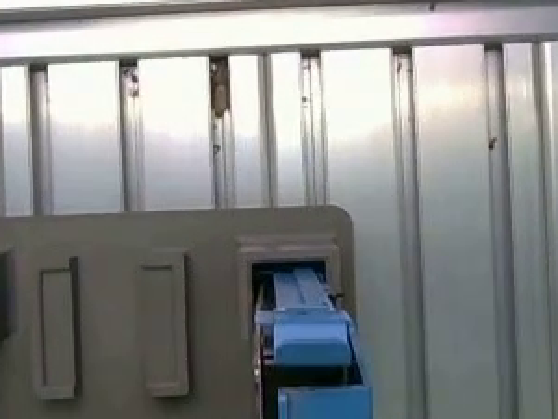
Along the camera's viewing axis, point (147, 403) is 314mm out.
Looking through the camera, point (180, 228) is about 313mm away.
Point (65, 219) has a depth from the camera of 314mm.
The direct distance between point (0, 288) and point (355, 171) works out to 157mm.
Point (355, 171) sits 321mm from the camera.
